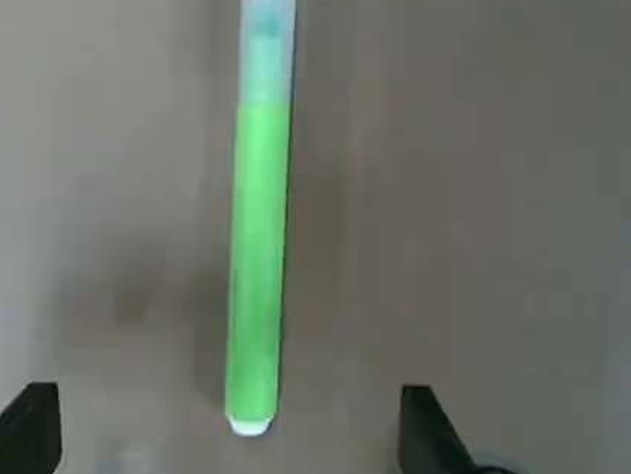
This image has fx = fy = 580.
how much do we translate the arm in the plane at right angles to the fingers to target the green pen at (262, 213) 0.7 cm to the right, then 4.6 cm up.
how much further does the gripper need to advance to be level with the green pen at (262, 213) Roughly 2.0 cm.
